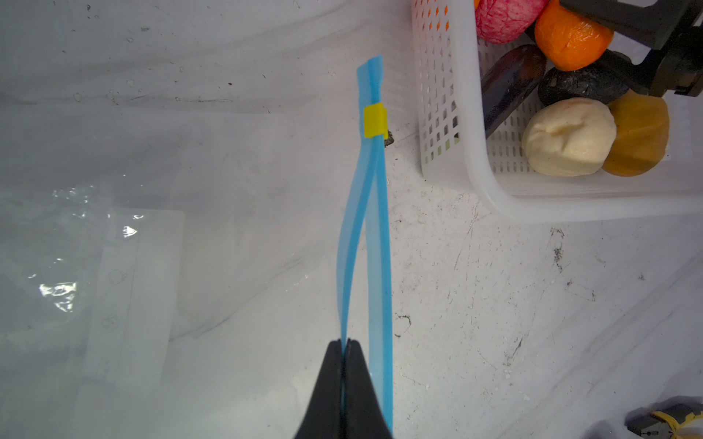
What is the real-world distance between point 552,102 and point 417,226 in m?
0.20

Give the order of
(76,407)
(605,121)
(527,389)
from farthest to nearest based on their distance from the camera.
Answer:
(527,389) > (605,121) > (76,407)

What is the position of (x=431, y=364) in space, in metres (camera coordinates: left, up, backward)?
(-0.082, -0.132, -0.237)

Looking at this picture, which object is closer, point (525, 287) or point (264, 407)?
point (264, 407)

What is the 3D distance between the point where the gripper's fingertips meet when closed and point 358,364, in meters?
0.02

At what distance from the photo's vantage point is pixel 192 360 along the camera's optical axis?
0.18 m

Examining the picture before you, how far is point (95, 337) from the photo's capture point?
0.549ft

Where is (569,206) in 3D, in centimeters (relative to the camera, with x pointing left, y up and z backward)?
(-14.0, 0.6, -15.4)

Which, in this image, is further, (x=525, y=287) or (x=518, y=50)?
(x=525, y=287)

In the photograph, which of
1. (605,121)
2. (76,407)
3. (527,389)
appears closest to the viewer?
(76,407)

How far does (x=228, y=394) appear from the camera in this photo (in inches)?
7.40

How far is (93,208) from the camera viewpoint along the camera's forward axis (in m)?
0.17

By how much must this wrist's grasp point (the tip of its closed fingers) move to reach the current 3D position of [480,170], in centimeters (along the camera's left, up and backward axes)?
(-7.4, 7.4, -4.0)

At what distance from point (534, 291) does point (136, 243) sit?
379 mm

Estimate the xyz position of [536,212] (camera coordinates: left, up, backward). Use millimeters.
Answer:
(-113, 2, -146)

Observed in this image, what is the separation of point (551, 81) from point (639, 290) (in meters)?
0.29

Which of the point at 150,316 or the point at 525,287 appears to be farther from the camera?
the point at 525,287

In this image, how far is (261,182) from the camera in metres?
0.20

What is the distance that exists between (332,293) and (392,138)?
0.14 metres

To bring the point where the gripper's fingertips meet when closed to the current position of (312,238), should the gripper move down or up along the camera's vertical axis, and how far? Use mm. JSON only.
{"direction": "up", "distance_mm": 33}

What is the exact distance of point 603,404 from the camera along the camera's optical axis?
11.71 inches

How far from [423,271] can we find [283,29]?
0.24m

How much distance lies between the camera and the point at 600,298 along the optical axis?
305mm

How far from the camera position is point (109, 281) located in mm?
171

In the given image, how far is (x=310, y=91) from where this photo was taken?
217 millimetres

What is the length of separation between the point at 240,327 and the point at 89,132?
0.550 feet

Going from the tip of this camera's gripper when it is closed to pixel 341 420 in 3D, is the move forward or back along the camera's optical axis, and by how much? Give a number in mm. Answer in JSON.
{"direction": "back", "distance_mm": 28}
